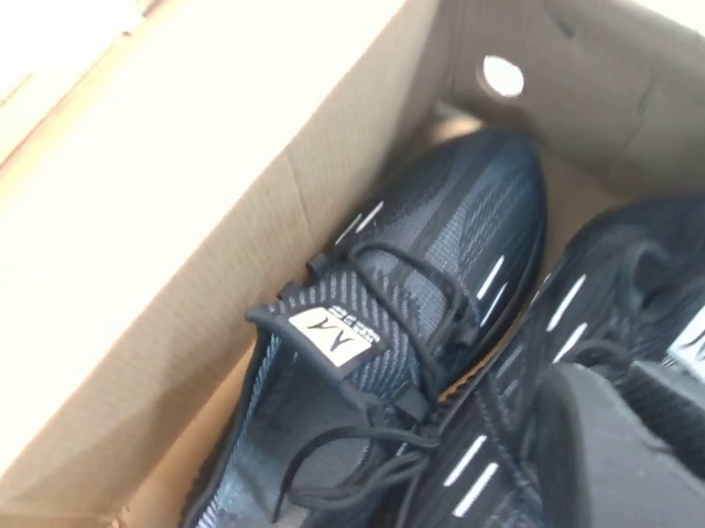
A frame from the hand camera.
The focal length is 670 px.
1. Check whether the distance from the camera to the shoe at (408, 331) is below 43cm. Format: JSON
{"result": true}
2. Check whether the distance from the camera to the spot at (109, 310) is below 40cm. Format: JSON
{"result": true}
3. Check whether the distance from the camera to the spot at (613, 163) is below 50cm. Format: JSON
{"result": true}
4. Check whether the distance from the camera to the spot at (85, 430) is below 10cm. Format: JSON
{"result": false}
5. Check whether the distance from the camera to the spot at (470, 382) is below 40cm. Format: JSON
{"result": true}
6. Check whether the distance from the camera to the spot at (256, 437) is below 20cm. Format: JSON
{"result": false}
